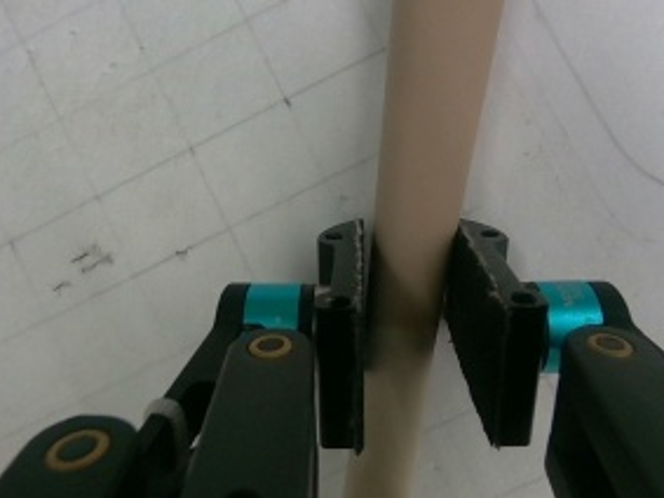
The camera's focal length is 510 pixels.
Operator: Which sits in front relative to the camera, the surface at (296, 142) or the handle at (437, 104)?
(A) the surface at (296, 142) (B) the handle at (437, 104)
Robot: B
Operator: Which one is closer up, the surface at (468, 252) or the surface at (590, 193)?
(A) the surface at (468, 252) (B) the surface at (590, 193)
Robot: A
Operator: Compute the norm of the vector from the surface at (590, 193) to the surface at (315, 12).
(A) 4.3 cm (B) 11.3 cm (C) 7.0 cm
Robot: C
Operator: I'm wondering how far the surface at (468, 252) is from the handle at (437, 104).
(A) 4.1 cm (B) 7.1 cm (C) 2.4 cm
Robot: C
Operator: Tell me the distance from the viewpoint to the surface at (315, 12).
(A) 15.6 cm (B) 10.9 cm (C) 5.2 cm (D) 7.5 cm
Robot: B
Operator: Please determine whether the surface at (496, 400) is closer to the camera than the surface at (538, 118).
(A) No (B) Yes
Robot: B
